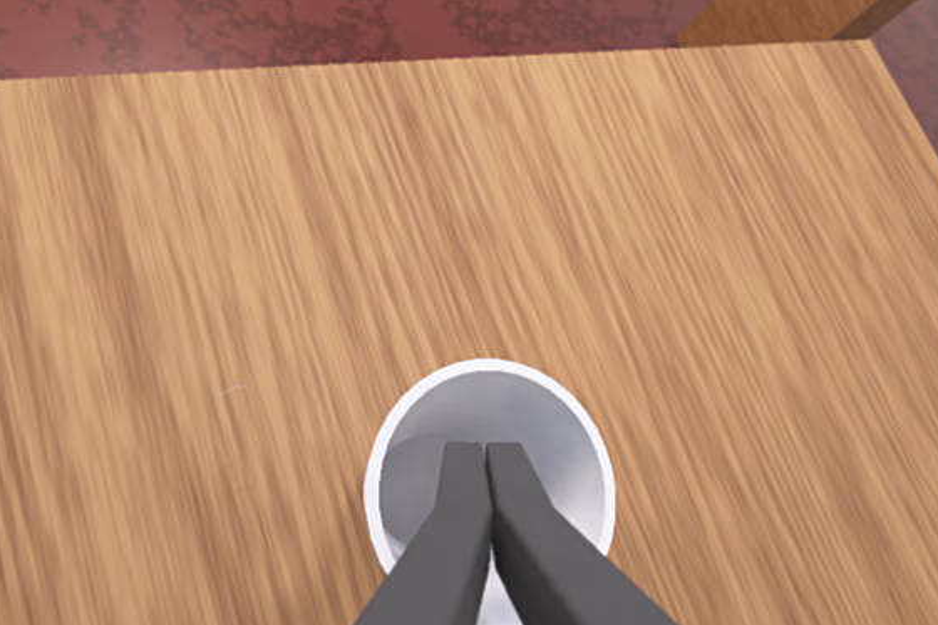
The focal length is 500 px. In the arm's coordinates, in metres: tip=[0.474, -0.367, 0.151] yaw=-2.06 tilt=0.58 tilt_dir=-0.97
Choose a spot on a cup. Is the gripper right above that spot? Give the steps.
Cup: at (484, 418)
Going straight down, the gripper lands at: (412, 478)
Gap right in the picture: about 0.017 m
Gap up in the picture: about 0.019 m
Picture right, in the arm's axes = (cos(yaw), sin(yaw)) = (cos(-2.06), sin(-2.06)) = (-0.470, -0.883)
Picture up, in the arm's axes = (-sin(yaw), cos(yaw)) = (0.883, -0.470)
Move = gap right * picture right + gap up * picture up = 0.017 * (-0.470, -0.883) + 0.019 * (0.883, -0.470) = (0.009, -0.024) m
Goal = tip + move = (0.474, -0.367) + (0.009, -0.024) = (0.483, -0.391) m
Distance to move = sqrt(0.009^2 + (-0.024)^2) = 0.026 m
Lined up (within 0.02 m)? 0.026 >= 0.02, so no
